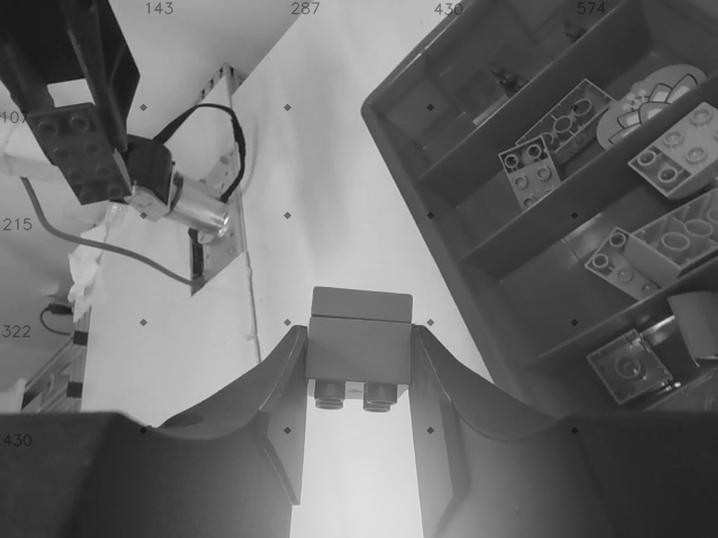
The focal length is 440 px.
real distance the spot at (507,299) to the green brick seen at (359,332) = 220 millimetres
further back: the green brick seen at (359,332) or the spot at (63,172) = the spot at (63,172)
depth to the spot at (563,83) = 308 millimetres
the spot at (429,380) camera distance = 100 millimetres
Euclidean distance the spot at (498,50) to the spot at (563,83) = 77 millimetres
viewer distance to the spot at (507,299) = 326 millimetres
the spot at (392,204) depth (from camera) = 438 millimetres
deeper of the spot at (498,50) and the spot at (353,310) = the spot at (498,50)
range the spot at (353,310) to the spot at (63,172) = 230 millimetres
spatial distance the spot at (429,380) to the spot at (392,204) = 350 millimetres
